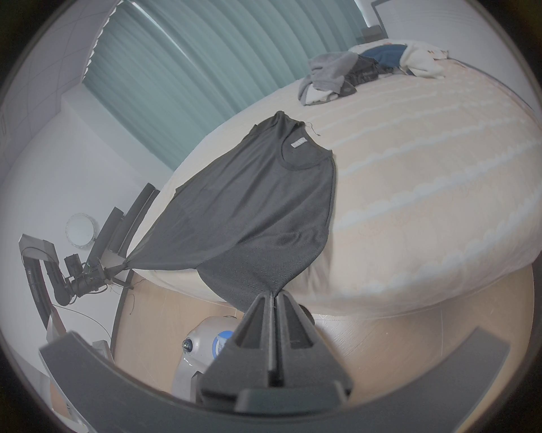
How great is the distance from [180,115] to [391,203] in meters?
2.301

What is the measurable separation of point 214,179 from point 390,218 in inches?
15.96

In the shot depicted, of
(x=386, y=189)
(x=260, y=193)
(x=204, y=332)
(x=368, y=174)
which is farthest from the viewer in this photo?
(x=204, y=332)

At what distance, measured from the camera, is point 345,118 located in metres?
0.254

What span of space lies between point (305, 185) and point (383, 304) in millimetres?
173

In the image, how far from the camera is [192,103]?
1360 mm

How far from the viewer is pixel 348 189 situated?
6.51 inches

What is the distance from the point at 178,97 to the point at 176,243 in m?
2.012

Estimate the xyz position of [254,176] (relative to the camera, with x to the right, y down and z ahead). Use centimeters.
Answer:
(-3.1, -7.8, 28.0)

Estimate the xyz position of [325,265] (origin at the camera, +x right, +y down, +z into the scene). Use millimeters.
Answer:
(55, 48, 138)

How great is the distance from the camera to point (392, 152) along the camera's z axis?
0.154m

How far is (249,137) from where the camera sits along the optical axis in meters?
0.439

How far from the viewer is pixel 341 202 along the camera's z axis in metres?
0.161

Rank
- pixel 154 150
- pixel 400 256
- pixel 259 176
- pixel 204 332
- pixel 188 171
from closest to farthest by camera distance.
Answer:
pixel 400 256 → pixel 259 176 → pixel 204 332 → pixel 188 171 → pixel 154 150

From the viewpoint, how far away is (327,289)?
0.441 ft

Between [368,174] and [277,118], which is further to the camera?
[277,118]

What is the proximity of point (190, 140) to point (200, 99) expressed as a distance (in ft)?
2.177

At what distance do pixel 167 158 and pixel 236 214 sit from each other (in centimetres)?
276.0

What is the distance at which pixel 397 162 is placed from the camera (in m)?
0.144

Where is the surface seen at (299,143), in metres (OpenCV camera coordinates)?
(0.059, -0.147, 0.274)

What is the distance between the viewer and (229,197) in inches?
11.05

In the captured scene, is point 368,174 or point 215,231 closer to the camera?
point 368,174

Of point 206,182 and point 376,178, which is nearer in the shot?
point 376,178
